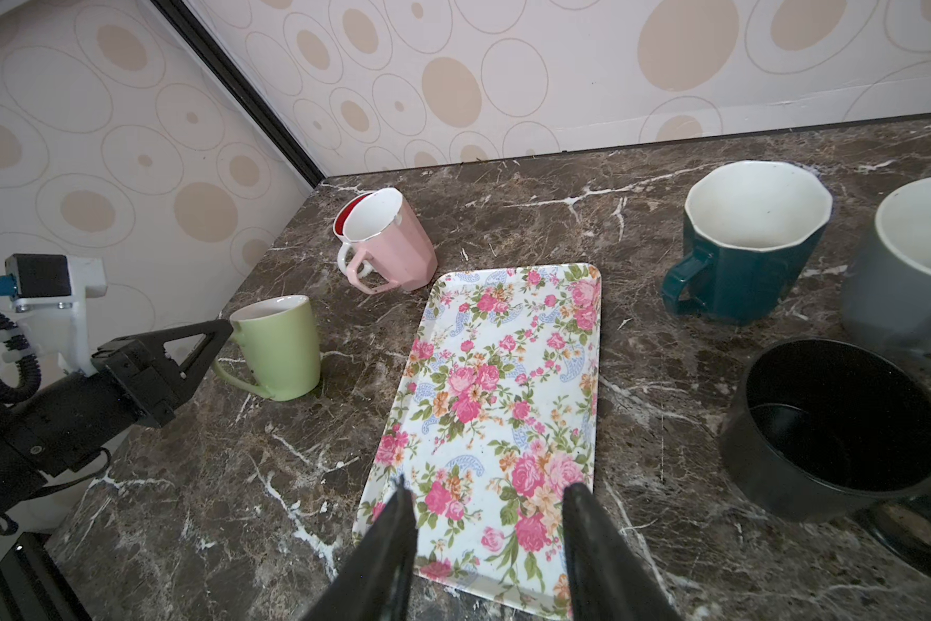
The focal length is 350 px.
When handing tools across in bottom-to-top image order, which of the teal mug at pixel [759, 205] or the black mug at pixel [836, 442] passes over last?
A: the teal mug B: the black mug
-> A
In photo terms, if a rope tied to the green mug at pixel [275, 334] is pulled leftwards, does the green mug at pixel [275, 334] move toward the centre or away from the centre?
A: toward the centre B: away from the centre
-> B
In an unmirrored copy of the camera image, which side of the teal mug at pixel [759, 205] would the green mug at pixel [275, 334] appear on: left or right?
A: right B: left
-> B
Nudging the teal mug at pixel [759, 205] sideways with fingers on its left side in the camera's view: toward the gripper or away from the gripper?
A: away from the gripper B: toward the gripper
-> A
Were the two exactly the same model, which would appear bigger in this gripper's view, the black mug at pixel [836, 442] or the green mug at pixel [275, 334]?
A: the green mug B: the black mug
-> B
